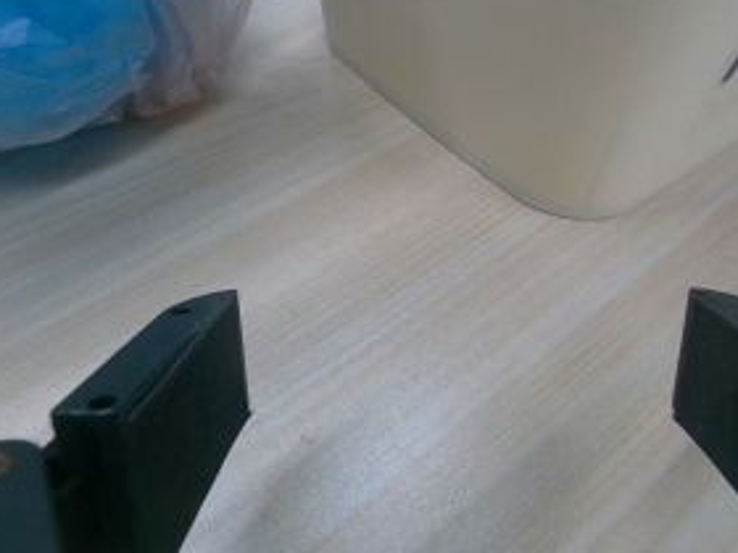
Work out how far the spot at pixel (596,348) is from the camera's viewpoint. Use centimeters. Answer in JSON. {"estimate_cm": 13.5}
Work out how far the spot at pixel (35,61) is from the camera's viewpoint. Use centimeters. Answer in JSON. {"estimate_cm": 13.5}
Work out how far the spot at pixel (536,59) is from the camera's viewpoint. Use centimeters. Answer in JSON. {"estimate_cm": 13.1}
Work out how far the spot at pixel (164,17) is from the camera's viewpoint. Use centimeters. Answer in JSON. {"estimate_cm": 15.0}
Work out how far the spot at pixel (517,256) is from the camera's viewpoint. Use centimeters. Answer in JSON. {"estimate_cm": 15.3}
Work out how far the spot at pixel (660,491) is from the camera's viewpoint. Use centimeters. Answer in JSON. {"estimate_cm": 11.4}
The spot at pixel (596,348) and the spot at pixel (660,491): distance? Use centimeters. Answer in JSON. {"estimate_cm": 3.5}
